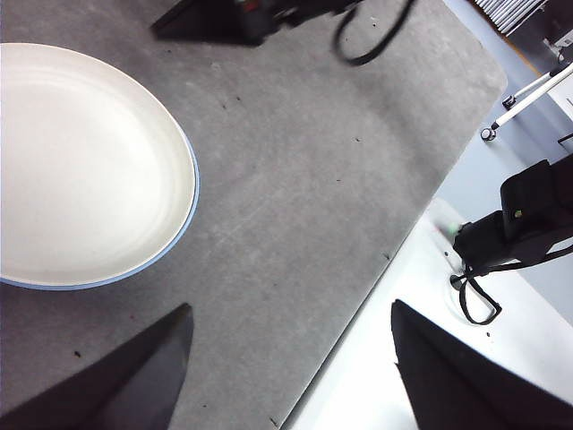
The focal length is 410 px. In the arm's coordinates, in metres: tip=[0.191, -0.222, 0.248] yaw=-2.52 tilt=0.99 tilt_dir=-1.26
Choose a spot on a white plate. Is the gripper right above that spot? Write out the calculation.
White plate: at (100, 174)
Going straight down, the gripper lands at: (165, 408)
Gap right in the image ≈ -0.085 m
Gap up in the image ≈ 0.170 m
Image right, in the arm's axes = (cos(yaw), sin(yaw)) = (cos(-2.52), sin(-2.52)) = (-0.813, -0.582)
Image up, in the arm's axes = (-sin(yaw), cos(yaw)) = (0.582, -0.813)
Move = gap right · image right + gap up · image up = -0.085 · (-0.813, -0.582) + 0.170 · (0.582, -0.813) = (0.168, -0.089) m
Goal = tip + move = (0.191, -0.222) + (0.168, -0.089) = (0.359, -0.311) m
Distance to move = √(0.168² + (-0.089)²) = 0.190 m
Lined up (within 0.02 m)? 0.190 ≥ 0.02, so no
